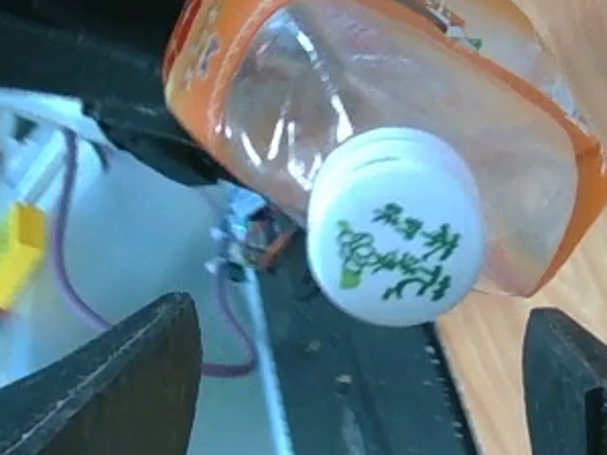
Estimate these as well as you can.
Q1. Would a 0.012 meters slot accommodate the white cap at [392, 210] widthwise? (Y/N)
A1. N.

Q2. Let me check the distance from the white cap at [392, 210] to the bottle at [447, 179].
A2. 0.010 meters.

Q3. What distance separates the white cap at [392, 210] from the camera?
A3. 0.140 meters.

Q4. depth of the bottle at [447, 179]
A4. 0.140 meters.

